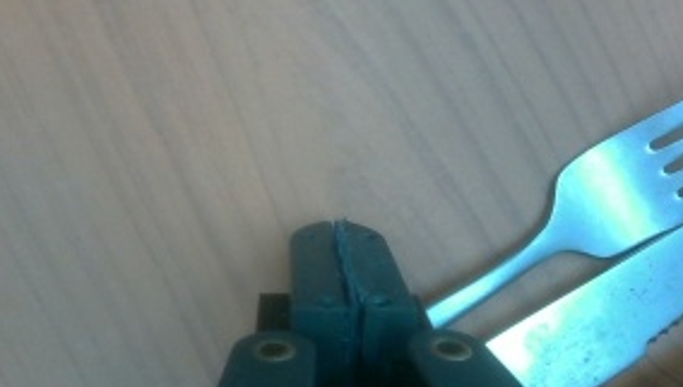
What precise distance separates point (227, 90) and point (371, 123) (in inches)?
1.25

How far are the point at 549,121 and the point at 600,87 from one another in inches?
0.53

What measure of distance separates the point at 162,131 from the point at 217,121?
0.012 m

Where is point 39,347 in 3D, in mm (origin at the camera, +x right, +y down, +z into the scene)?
(-64, 33, 104)

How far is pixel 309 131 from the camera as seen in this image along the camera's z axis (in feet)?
0.372

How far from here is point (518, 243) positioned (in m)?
0.118

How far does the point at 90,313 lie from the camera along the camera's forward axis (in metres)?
0.105

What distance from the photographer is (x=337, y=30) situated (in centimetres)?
11.5

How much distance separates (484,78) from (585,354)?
0.208 feet

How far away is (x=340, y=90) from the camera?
0.377 feet

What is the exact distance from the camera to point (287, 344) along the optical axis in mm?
70

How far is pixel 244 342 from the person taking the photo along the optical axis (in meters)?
0.070

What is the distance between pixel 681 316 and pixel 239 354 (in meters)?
0.102

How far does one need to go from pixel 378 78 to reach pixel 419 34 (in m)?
0.013

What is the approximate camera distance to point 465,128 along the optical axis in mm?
118

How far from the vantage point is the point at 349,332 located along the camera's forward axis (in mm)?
75

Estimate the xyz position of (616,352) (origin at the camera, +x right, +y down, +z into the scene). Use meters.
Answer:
(0.059, 0.034, 0.117)

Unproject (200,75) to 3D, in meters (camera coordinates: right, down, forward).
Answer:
(-0.030, -0.025, 0.111)
